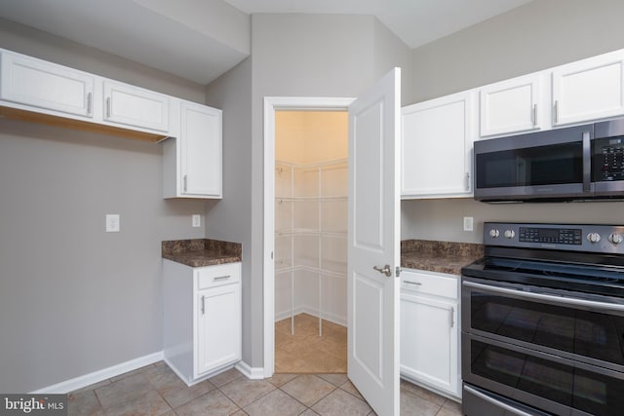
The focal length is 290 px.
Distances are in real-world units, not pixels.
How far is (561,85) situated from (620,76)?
9.4 inches

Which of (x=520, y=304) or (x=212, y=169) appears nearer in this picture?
(x=520, y=304)

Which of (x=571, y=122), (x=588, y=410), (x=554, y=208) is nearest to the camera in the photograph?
(x=588, y=410)

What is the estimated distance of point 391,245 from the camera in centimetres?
163

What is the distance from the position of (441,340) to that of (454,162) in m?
1.22

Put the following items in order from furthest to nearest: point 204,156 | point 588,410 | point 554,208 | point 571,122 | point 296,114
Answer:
point 296,114
point 204,156
point 554,208
point 571,122
point 588,410

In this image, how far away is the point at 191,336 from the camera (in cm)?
207

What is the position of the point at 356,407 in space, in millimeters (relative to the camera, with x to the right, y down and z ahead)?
(284, 1281, 1841)

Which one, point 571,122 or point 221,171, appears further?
point 221,171

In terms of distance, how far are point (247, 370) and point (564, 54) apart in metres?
3.24

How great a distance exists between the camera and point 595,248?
1.75m

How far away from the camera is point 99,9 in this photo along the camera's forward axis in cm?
174

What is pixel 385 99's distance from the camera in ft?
5.50

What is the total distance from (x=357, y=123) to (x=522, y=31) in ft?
4.76

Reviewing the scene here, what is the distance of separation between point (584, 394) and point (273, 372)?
6.13 feet

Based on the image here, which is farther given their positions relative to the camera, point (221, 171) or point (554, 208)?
point (221, 171)

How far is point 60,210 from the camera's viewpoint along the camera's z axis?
200 cm

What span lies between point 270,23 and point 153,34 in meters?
0.83

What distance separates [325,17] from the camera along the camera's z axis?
2178mm

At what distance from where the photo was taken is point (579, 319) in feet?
4.64

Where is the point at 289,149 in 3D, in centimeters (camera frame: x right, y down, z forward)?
(-28, -71, 349)

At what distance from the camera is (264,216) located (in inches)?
86.7

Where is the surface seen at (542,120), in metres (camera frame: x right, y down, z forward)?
(1.40, -0.53, 1.75)
